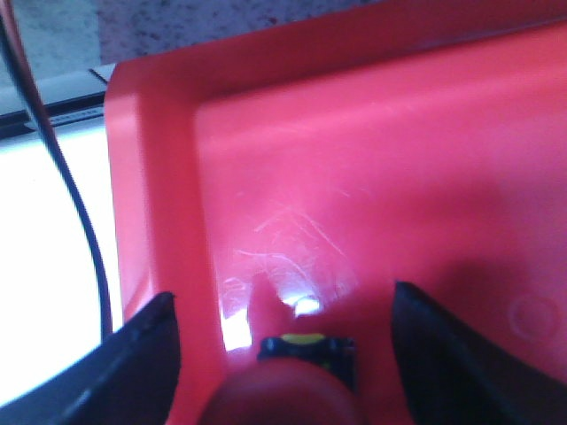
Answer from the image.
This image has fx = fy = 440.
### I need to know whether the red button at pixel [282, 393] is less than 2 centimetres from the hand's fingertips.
No.

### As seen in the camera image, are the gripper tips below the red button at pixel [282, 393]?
No.

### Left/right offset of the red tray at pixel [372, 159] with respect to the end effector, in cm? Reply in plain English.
Should be 3.3 centimetres to the right.

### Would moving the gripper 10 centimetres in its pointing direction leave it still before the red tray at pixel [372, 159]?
No.

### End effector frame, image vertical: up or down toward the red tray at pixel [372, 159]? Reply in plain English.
Up, as the camera sees it.

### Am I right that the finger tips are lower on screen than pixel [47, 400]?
No.

